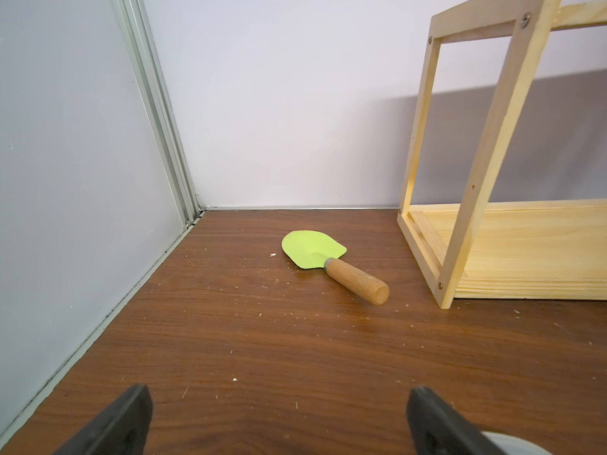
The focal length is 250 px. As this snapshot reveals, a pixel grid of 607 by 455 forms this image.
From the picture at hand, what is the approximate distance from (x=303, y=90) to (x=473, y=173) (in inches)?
11.73

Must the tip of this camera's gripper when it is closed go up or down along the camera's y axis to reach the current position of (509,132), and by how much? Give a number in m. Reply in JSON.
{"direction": "up", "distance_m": 0.119}

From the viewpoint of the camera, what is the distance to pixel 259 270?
0.33m

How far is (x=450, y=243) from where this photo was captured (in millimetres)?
263

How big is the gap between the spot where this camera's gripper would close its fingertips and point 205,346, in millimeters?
175

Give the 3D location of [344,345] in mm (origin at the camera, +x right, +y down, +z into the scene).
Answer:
(36, 102, 234)

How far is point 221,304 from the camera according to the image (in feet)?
0.92

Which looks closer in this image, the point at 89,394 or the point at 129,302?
the point at 89,394

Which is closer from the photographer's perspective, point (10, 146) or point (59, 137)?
point (10, 146)

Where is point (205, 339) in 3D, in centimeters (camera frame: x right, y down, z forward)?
(-9.9, 10.5, 24.1)

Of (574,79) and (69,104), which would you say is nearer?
(69,104)

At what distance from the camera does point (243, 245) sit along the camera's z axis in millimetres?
383

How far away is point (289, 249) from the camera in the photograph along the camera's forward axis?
357 millimetres

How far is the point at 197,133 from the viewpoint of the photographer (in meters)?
0.48

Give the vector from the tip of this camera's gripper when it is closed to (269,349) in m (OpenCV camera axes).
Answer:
(-0.024, 0.051, 0.139)

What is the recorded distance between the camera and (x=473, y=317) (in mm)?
259

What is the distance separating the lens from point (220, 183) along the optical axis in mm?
518

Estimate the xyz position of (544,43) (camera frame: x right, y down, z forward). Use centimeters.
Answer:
(14.4, -10.4, 17.6)

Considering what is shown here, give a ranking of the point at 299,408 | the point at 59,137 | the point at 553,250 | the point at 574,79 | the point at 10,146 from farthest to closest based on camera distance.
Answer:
the point at 574,79
the point at 553,250
the point at 59,137
the point at 10,146
the point at 299,408

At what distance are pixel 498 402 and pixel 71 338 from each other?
0.41 meters

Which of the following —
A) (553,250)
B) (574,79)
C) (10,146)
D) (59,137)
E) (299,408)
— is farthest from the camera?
(574,79)

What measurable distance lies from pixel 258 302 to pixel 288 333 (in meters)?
0.05

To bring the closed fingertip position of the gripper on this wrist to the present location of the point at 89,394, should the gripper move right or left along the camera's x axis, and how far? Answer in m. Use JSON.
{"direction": "left", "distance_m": 0.177}

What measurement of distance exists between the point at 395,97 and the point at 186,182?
0.40m

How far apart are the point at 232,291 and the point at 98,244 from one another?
0.620ft

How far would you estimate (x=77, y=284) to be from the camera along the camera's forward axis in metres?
0.28

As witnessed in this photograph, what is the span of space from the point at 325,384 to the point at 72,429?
0.20 metres
